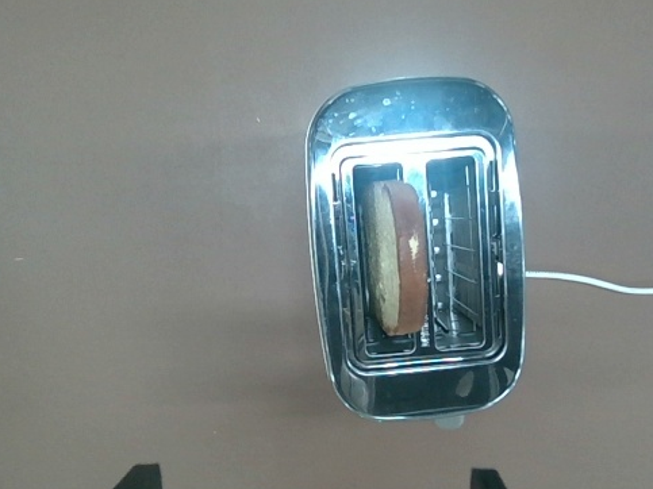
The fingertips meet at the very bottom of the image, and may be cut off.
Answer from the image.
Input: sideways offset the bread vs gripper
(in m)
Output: Right: 0.04 metres.
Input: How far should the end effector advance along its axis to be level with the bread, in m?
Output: Approximately 0.17 metres.
